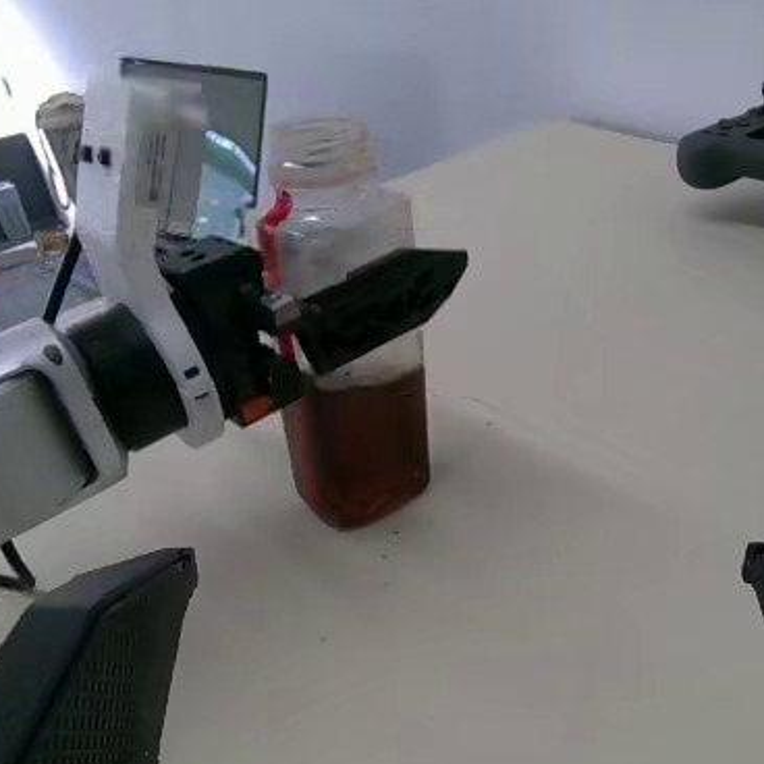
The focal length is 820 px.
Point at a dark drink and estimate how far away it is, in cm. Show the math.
Position in the image: (356, 439)
Edge pixels: (290, 463), (425, 440)
Apparent size = √((425 - 290)² + (463 - 440)²) = 137 px
Actual size ≈ 6.2 cm
Depth = focal length × actual size / apparent size = 820 × 6.2 / 137 = 37.1 cm
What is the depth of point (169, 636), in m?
0.09
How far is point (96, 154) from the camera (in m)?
0.26
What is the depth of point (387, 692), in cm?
29.9
